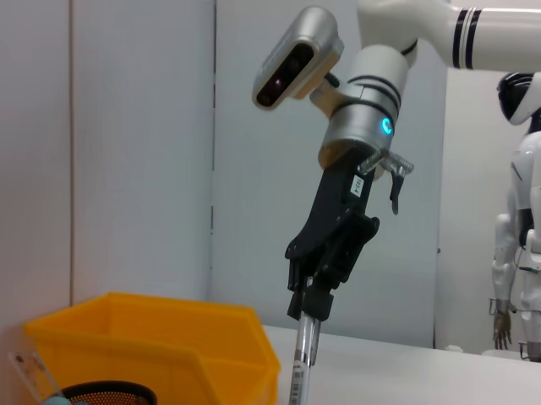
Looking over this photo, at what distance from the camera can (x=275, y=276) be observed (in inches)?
36.24

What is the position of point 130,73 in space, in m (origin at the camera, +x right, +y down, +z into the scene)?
(-0.172, -0.169, 0.666)

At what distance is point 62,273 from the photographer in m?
0.560

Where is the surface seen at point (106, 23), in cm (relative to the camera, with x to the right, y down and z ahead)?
(-18.6, -21.4, 61.0)

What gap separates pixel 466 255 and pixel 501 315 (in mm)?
342

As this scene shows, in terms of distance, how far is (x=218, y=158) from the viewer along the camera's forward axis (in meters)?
0.938

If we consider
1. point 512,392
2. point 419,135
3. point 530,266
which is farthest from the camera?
point 530,266

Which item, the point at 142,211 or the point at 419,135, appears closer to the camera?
the point at 142,211

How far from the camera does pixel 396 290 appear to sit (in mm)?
859

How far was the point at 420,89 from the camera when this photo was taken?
82.4 cm

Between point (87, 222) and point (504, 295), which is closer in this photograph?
point (87, 222)

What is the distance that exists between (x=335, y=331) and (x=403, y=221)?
0.225 metres

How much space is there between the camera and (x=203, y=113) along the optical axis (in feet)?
2.924

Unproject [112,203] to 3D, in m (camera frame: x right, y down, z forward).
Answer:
(-0.188, -0.001, 0.641)

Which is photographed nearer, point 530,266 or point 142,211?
point 142,211

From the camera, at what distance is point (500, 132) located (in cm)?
253.0

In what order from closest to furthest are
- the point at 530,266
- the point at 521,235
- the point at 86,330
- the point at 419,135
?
the point at 86,330 < the point at 419,135 < the point at 530,266 < the point at 521,235

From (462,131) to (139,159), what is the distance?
2.245 meters

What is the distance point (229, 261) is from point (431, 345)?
374 millimetres

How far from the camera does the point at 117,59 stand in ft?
2.089

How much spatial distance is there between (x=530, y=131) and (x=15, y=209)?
201.3 centimetres

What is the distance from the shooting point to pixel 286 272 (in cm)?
91.3

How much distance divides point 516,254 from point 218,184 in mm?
1829
